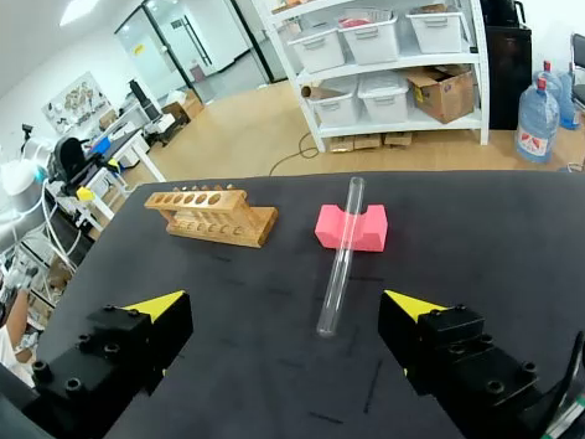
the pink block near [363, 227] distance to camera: 0.30 m
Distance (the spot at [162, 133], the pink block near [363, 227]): 3.81 m
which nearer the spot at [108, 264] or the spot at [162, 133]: The spot at [108, 264]
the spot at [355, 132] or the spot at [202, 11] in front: The spot at [355, 132]
